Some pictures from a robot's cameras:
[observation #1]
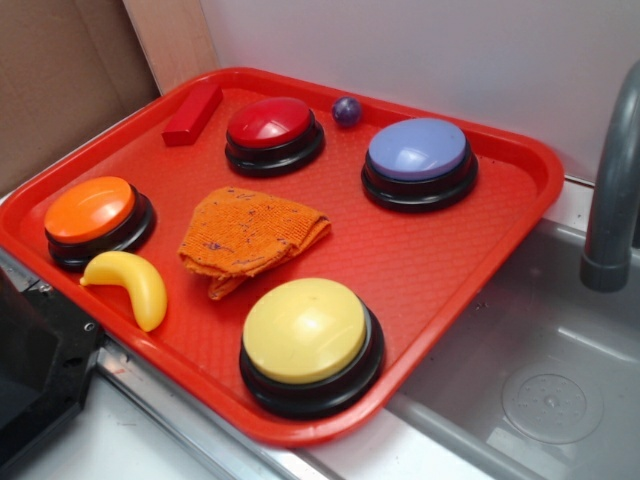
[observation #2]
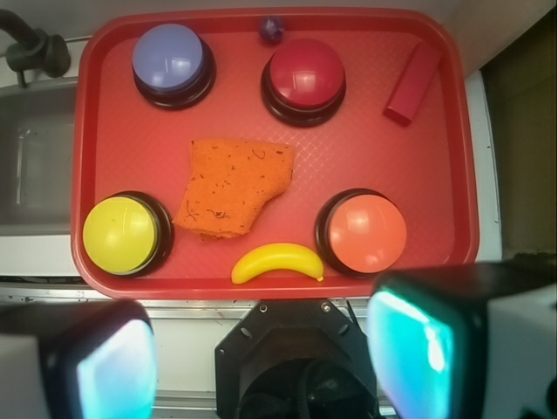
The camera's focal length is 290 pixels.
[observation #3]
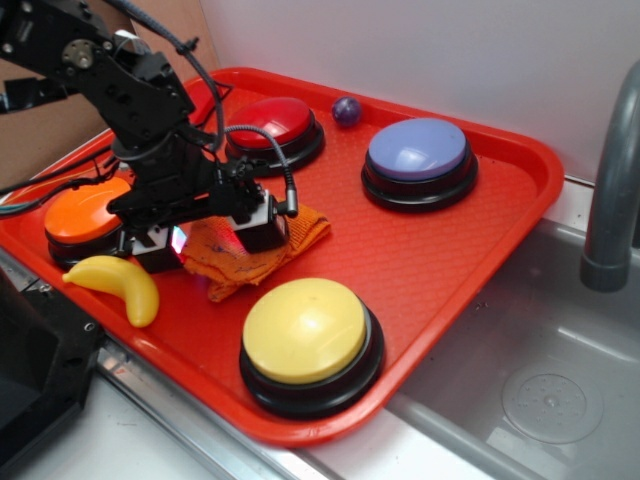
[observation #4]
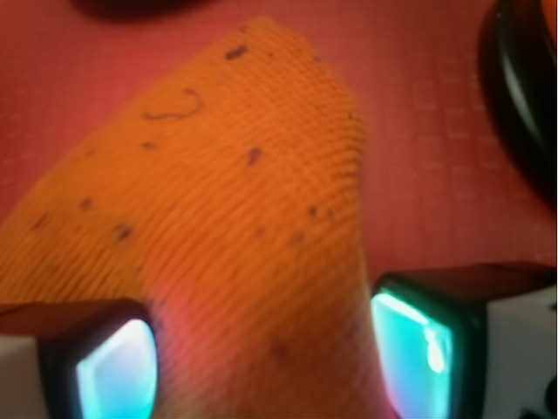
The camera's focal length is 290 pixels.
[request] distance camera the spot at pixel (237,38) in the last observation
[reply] Somewhere near 8.0 centimeters.
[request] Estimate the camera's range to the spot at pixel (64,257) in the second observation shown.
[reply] Looks like 29.3 centimeters.
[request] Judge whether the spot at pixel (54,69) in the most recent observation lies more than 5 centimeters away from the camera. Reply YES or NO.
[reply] YES
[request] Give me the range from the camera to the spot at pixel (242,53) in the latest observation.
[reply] I'd say 8.0 centimeters.
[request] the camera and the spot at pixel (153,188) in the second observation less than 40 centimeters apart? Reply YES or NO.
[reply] YES
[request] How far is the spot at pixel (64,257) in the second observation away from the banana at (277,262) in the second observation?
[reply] It's about 22.7 centimeters.
